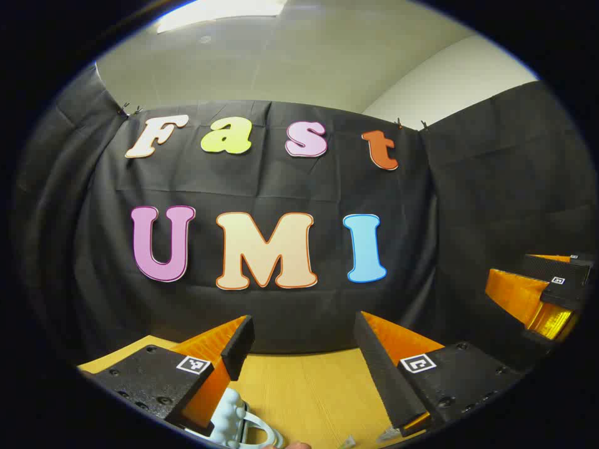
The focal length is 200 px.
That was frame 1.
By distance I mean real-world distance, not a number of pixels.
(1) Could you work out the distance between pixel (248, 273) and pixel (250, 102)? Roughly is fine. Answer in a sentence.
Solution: It's about 93 cm.
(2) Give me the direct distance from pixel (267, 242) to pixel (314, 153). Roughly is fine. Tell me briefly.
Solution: About 47 cm apart.
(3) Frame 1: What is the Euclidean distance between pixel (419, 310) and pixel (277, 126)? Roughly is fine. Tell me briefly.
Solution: approx 112 cm
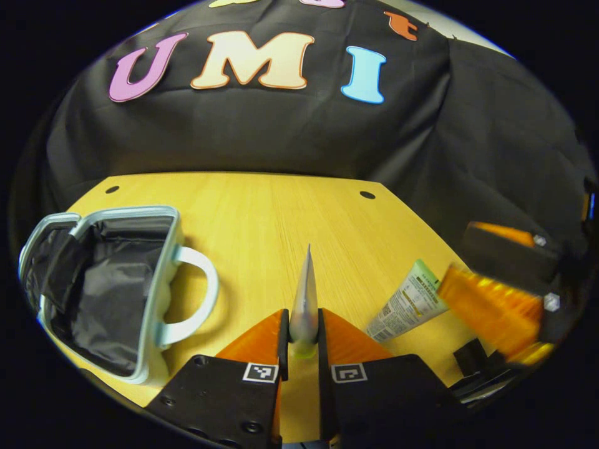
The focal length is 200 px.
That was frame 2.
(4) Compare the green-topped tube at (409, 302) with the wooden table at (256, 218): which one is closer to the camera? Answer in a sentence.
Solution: That would be the green-topped tube.
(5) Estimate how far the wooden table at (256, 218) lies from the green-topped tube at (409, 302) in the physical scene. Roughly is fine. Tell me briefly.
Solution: Approximately 34 cm.
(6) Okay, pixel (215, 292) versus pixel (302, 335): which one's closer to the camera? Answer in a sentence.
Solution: Pixel (302, 335) is closer to the camera.
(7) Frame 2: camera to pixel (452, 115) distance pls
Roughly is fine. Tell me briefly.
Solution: About 48 cm.
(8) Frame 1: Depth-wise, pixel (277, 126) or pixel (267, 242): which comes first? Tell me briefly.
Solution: pixel (267, 242)
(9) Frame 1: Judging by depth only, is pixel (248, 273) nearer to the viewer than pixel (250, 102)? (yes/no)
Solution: yes
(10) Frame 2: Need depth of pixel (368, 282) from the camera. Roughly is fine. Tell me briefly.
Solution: Approximately 30 cm.
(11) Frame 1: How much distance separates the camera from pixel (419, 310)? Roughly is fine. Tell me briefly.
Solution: Maybe 68 cm.
